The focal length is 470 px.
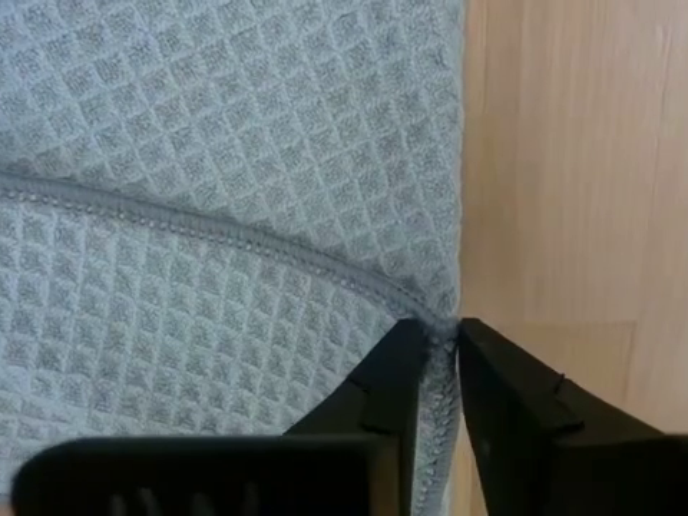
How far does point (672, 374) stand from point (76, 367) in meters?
0.165

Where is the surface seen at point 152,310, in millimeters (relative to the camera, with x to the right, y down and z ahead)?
(-45, 13, 115)

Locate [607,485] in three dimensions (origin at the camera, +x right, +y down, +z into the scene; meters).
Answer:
(0.024, 0.020, 0.039)

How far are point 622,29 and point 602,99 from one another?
17 mm

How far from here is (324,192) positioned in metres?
0.110

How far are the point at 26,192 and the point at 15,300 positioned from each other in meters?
0.025

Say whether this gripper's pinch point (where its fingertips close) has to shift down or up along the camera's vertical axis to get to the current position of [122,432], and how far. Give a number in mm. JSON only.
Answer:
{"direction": "down", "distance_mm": 24}

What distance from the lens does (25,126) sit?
0.348ft

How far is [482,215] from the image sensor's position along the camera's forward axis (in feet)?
0.393

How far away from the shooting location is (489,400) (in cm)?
7.2

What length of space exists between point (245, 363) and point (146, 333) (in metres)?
0.024

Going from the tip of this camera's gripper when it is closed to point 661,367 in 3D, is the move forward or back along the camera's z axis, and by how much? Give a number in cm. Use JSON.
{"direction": "forward", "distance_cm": 2.3}

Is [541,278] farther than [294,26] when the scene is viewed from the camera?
Yes

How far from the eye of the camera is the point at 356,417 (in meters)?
0.061

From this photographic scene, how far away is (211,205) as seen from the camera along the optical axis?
4.36 inches

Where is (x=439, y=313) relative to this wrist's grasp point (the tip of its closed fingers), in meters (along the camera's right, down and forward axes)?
(0.003, -0.007, 0.005)

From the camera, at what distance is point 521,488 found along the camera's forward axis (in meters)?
0.059

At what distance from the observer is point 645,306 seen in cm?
12.6

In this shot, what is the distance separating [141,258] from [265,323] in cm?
3.2

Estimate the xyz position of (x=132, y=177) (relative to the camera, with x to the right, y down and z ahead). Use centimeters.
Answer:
(-4.7, -1.8, 10.9)

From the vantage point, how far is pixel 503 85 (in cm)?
11.2

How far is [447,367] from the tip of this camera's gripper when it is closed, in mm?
9

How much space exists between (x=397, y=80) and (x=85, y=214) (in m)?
0.076
